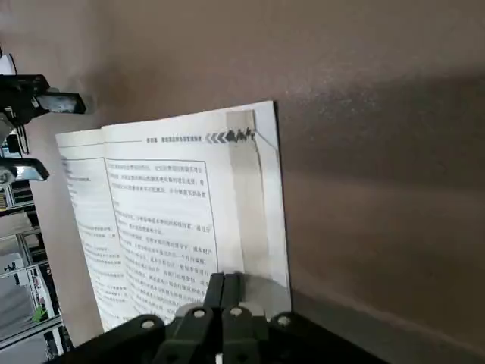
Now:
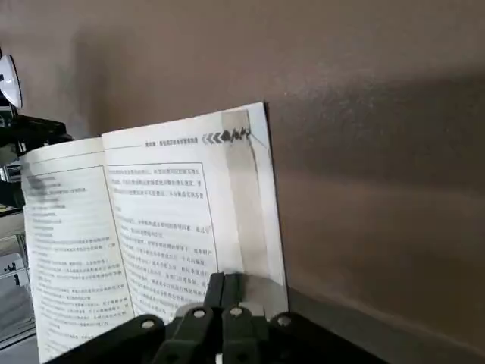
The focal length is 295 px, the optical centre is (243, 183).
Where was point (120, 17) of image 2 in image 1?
[122, 16]
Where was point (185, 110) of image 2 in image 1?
[187, 109]
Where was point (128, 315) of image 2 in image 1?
[129, 316]
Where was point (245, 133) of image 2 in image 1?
[251, 133]
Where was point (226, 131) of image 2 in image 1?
[230, 131]
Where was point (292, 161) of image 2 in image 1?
[297, 161]
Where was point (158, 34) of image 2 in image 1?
[161, 33]
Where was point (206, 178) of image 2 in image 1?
[209, 177]
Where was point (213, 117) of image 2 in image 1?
[217, 116]
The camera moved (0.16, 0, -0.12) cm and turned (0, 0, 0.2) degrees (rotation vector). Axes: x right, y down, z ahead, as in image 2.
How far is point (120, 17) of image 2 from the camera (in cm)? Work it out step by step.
Match in image 1: (122, 16)
Lens distortion: small
Corrected for the turn = (122, 16) rotated by (0, 0, -0.2) degrees = (121, 16)
Shift in x = 121 - 120 = 1 px, too small to triangulate
Depth ≈ 21.8 cm
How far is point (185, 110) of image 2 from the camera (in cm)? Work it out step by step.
Match in image 1: (187, 109)
Lens distortion: small
Corrected for the turn = (187, 109) rotated by (0, 0, -0.2) degrees = (187, 109)
Shift in x = 187 - 185 = 2 px, too small to triangulate
Depth ≈ 17.4 cm
